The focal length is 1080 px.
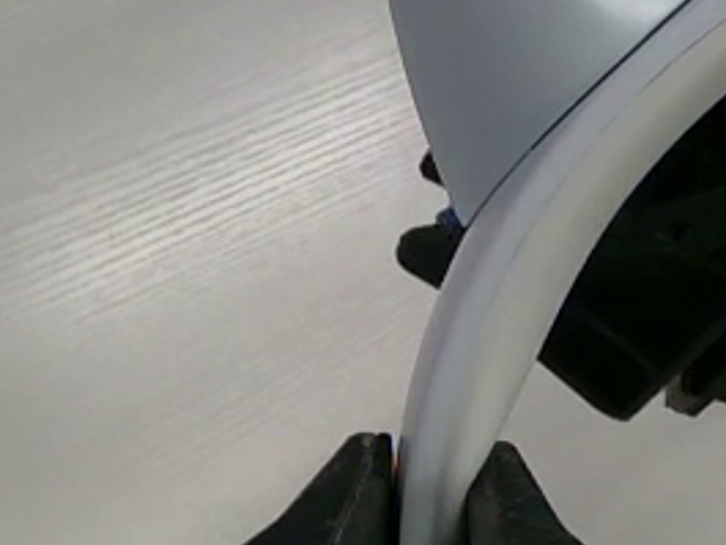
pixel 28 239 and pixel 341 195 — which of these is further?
pixel 341 195

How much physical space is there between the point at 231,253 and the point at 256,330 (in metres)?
0.036

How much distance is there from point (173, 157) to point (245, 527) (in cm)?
16.7

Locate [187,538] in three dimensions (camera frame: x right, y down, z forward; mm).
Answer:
(-74, 113, 457)

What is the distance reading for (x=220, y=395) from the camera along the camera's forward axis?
1.558 feet

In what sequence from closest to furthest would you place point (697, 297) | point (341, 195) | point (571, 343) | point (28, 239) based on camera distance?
point (697, 297) → point (571, 343) → point (28, 239) → point (341, 195)

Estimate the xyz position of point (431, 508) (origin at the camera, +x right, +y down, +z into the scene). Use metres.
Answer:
(0.008, 0.027, 0.120)

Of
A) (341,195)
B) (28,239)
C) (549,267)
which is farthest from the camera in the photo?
(341,195)

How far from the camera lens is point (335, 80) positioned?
20.63 inches

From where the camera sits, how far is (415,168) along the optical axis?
0.523 meters

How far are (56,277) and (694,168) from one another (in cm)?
29.0

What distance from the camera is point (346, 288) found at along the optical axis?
50.1cm

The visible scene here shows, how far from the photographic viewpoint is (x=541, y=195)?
0.384 feet

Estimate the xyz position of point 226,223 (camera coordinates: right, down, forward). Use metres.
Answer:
(-0.060, -0.022, 0.494)

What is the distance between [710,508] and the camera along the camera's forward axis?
520 millimetres

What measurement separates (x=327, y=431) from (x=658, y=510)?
171 mm

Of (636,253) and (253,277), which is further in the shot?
(253,277)

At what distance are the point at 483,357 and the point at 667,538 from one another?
17.01 inches

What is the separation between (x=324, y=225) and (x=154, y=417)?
11.7cm

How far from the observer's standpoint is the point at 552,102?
0.390 ft

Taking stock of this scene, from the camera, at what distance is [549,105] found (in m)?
0.119

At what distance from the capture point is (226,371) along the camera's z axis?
47.8cm

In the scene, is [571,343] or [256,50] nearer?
[571,343]
